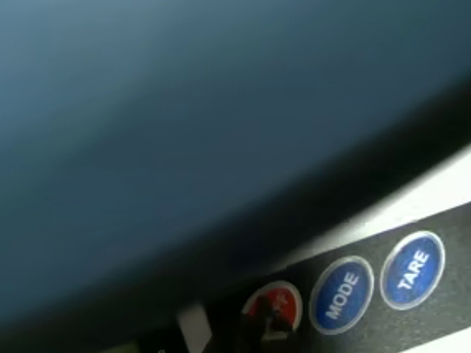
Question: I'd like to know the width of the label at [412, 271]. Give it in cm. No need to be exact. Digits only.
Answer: 1

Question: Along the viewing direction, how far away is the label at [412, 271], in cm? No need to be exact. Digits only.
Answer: 10

